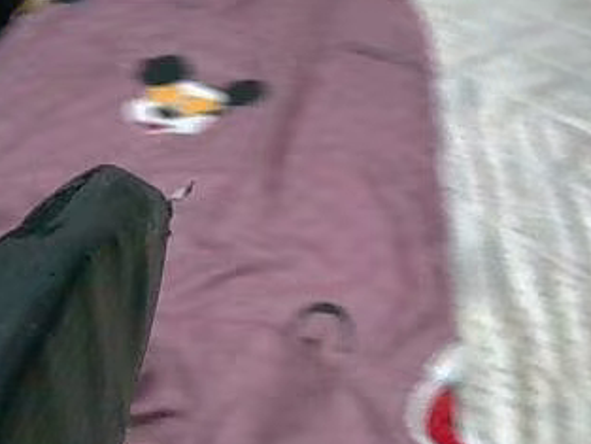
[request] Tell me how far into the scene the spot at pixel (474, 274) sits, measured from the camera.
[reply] 611 millimeters
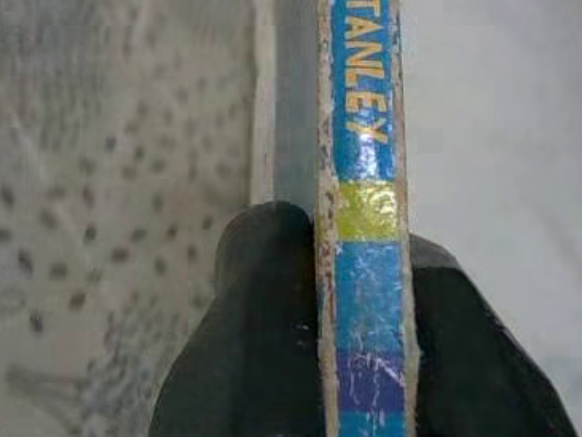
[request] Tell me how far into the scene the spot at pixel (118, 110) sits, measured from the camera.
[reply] 299 millimeters
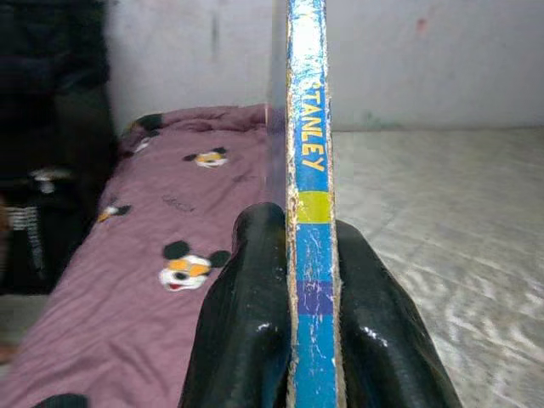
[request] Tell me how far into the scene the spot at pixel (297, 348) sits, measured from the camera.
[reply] 60 millimeters
